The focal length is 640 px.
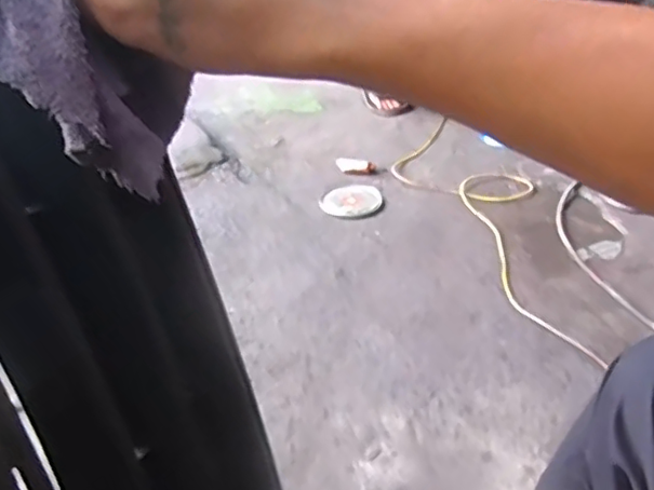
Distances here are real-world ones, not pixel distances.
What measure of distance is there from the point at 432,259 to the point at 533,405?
0.412 meters

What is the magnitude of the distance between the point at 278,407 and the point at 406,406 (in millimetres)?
219

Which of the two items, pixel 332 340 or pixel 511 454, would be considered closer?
pixel 511 454

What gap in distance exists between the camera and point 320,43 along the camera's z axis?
0.267m

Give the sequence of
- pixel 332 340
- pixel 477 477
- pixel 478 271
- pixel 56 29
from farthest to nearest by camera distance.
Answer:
pixel 478 271 → pixel 332 340 → pixel 477 477 → pixel 56 29

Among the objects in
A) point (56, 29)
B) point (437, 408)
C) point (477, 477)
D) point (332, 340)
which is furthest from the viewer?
point (332, 340)

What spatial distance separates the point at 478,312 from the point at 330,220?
0.447 metres

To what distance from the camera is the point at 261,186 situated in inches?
66.35

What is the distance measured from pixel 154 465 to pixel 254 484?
0.080 meters

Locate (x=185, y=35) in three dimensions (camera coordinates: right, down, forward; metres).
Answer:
(-0.059, -0.088, 0.272)

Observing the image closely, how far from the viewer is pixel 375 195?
159.7 cm

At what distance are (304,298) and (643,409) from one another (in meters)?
0.894

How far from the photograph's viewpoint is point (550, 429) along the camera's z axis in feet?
3.410

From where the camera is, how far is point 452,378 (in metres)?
1.135

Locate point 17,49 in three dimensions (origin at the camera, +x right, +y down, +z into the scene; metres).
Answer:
(-0.125, -0.079, 0.266)

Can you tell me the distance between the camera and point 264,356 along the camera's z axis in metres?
1.192

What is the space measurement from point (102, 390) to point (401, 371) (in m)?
0.899

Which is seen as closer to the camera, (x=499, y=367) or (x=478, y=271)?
(x=499, y=367)

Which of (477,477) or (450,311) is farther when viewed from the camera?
(450,311)

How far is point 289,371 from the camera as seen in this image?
1136 millimetres

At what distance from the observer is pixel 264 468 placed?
1.359 ft

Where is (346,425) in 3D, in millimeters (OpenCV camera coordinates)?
(33, 299, 1057)

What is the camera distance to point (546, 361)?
3.781 ft
